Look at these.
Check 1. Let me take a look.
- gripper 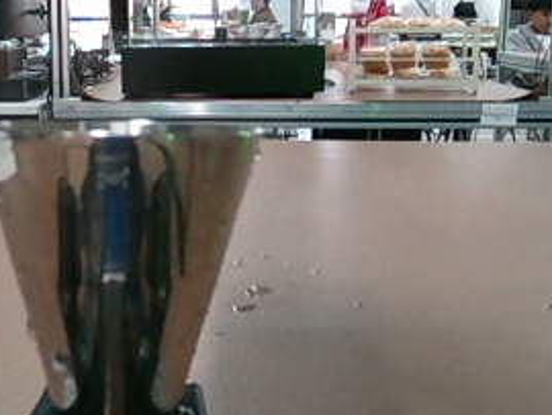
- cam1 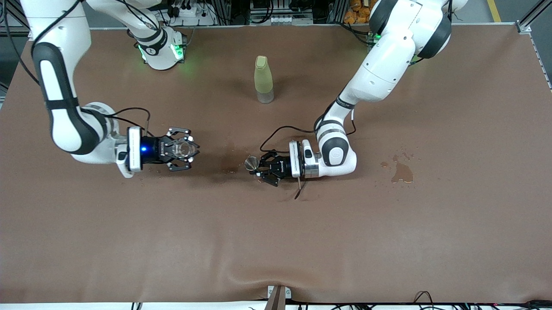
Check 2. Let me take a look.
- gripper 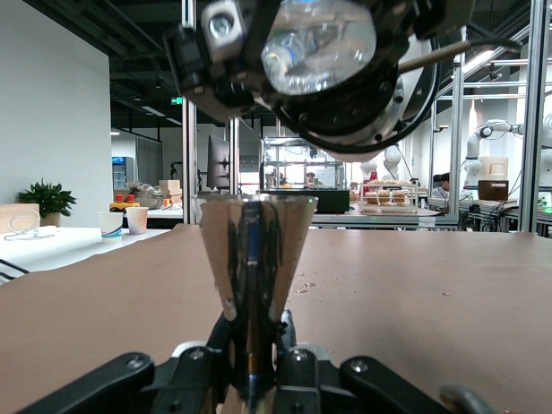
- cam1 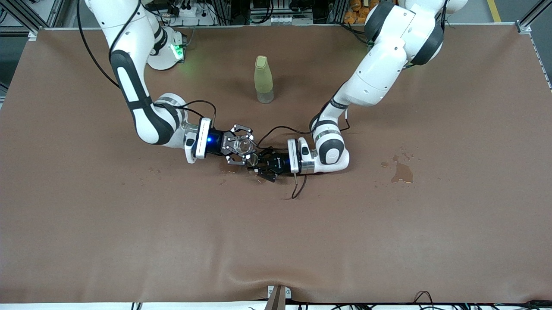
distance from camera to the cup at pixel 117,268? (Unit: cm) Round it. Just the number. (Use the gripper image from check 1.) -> 11
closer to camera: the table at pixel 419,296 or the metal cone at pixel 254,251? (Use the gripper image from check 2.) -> metal cone
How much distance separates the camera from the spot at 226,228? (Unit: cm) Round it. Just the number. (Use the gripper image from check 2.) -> 10
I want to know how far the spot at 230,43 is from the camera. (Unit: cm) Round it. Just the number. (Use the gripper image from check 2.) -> 19
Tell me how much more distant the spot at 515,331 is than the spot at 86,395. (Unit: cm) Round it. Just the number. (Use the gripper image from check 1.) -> 41
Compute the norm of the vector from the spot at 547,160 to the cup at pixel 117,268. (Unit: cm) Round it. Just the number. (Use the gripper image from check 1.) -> 109
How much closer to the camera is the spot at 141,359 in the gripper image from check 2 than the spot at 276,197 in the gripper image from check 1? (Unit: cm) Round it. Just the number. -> 76
